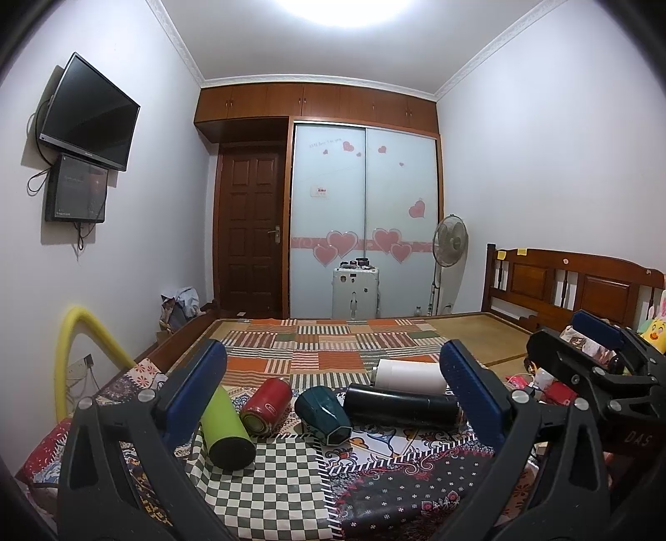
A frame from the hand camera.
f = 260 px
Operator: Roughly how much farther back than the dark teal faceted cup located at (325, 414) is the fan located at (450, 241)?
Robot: 161 cm.
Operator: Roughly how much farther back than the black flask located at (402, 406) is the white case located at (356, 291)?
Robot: 169 cm.
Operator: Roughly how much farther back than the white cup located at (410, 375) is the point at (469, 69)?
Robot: 115 cm.
